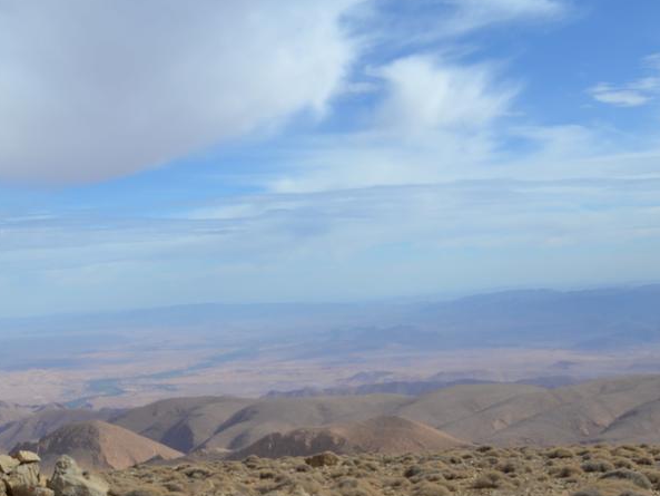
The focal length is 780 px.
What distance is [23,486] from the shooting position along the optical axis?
19896 mm

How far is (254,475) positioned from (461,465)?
7.14m

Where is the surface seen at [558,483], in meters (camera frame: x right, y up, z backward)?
(6.15, -6.40, -20.90)

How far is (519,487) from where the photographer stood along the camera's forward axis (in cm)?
2054

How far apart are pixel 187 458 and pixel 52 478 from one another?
127 feet

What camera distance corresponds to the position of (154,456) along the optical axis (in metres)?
77.2

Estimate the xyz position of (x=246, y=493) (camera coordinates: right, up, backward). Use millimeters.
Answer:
(-2329, -6853, -21292)

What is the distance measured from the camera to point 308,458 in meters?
30.4

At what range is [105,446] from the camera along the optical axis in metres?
74.0

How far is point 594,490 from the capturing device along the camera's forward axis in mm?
17361

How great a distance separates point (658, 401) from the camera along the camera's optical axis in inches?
3109

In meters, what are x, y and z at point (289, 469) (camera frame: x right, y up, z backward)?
(-1.45, -7.99, -27.48)

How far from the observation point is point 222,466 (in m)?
30.7

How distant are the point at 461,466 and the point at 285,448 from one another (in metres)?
40.3

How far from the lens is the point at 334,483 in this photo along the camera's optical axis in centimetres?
2270
